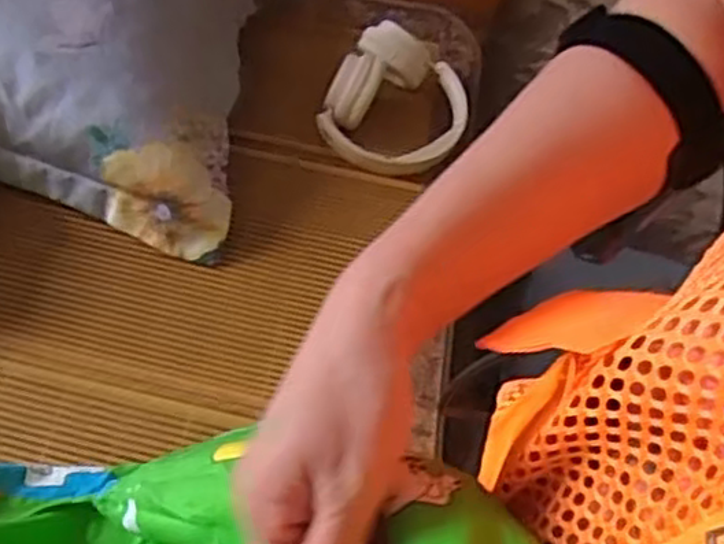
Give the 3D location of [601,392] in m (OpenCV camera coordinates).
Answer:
(0.073, 0.038, 0.290)

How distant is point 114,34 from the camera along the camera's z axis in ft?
2.850

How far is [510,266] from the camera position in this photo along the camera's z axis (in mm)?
366

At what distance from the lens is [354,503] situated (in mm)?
294

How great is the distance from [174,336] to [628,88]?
56.4 centimetres

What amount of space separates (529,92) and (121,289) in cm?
56.9

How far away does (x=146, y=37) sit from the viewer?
87.8cm

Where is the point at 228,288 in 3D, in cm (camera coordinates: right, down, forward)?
(-13.8, 1.7, 87.9)

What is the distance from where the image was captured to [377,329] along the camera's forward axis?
0.314m

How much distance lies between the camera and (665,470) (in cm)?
28.0

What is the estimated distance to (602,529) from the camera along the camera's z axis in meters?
0.304

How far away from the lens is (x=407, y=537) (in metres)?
0.305

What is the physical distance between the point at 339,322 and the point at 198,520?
215mm

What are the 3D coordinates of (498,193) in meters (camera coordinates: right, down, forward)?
(0.049, -0.029, 0.349)

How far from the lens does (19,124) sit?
848mm
